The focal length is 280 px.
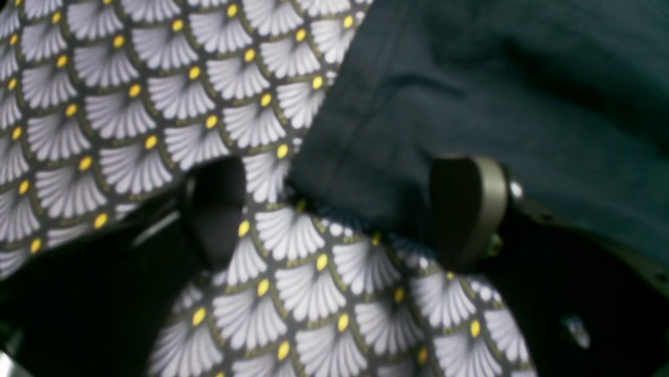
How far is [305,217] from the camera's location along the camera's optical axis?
0.134 meters

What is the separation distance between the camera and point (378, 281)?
0.432 ft

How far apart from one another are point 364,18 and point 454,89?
0.060 m

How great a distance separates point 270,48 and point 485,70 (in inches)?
4.53

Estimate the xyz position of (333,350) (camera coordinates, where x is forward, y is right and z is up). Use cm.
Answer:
(12.4, -0.3, -7.0)

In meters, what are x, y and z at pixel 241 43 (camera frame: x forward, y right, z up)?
(0.146, -0.051, 0.076)

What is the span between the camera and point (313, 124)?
131 mm

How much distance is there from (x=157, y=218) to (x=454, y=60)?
15.4 centimetres

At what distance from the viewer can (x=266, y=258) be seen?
129 mm

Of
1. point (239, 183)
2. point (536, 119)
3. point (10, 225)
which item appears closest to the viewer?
point (239, 183)

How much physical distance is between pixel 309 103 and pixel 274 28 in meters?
0.046

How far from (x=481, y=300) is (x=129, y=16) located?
224 millimetres

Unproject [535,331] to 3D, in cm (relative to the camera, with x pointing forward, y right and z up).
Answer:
(6.6, 4.6, -3.3)

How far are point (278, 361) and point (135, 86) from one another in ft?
0.475

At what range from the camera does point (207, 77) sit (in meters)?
0.141

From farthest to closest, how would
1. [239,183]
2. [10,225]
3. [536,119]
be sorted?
1. [536,119]
2. [10,225]
3. [239,183]

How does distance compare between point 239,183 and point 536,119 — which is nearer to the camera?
point 239,183

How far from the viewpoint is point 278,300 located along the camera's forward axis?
12.6cm

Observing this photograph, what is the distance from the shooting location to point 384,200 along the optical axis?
0.132m

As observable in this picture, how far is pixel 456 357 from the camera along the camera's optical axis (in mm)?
128

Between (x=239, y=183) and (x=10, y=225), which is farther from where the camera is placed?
(x=10, y=225)

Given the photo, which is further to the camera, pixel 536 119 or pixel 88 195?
pixel 536 119

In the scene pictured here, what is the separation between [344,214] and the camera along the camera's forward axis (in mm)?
135
